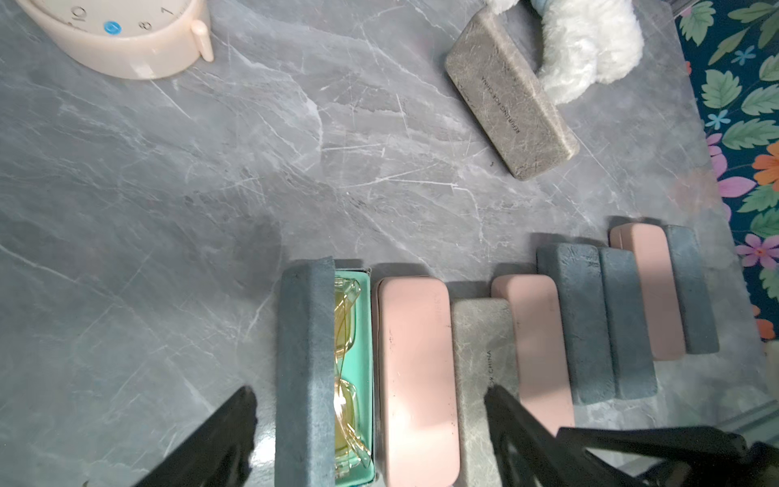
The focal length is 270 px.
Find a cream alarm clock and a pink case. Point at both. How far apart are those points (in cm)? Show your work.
Cream alarm clock: pixel (136, 39), depth ≈ 20.5 cm
Pink case: pixel (418, 399), depth ≈ 22.7 cm
Gap across the image ≈ 34.2 cm
Depth gap = 22.7 − 20.5 = 2.2 cm
Distance = √(gap across the image² + depth gap²) = √(34.2² + 2.2²) = 34.3 cm
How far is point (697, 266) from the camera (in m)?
0.39
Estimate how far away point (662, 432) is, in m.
0.16
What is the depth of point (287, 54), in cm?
27.5
